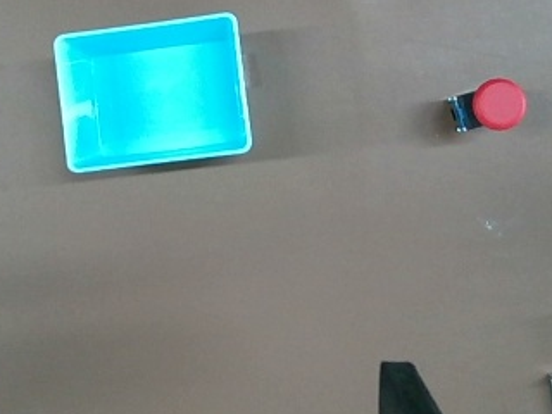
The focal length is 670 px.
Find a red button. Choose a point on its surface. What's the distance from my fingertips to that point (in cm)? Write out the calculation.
Where the fingertips would meet: pixel (186, 381), depth ≈ 16.4 cm
Red button: pixel (501, 102), depth ≈ 48.6 cm
Ahead = object depth − fingertip depth = 48.6 − 16.4 = 32.2 cm
Right of the fingertips ≈ 21.0 cm
Down from the fingertips ≈ -8.1 cm
Total distance = √(ahead² + right² + down²) = √(32.2² + 21.0² + (-8.1)²) = 39.3 cm
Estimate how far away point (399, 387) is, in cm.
13.6
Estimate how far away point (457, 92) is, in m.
0.570
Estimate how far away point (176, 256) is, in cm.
58.1
